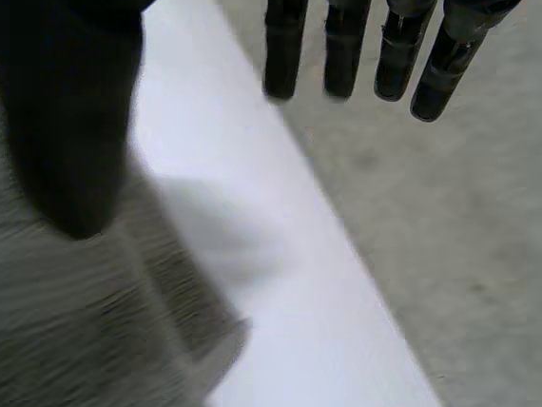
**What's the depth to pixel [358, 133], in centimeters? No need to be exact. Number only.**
50

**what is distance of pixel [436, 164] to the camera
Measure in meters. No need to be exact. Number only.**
0.45

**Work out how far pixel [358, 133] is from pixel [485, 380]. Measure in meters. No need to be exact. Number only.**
0.33

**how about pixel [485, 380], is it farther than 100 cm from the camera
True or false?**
False.

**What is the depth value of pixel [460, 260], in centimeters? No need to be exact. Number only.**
44

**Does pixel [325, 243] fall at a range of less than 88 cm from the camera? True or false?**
True.

